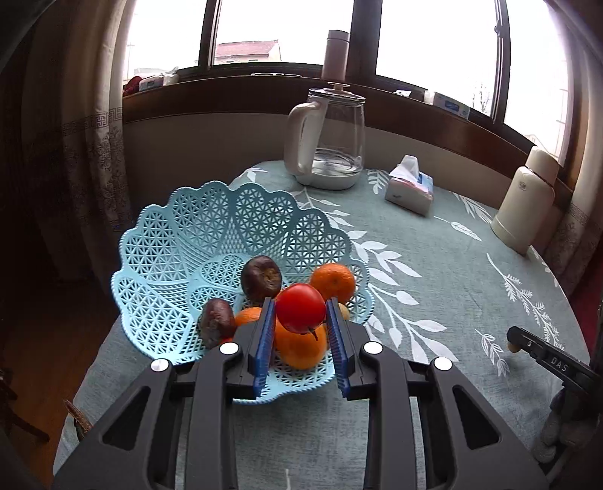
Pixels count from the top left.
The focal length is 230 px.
Guess how far the red-roofed building near column 245, row 51 is from the lens. Answer: It's 0.582 m away.
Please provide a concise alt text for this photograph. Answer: A robotic gripper holds a small red object above a blue basket of fruit on a table by a window.
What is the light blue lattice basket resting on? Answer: A table covered with a cloth
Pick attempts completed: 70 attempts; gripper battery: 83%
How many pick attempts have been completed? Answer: A total of 70 pick attempts have been completed.
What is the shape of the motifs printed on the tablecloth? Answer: Leafy sprigs
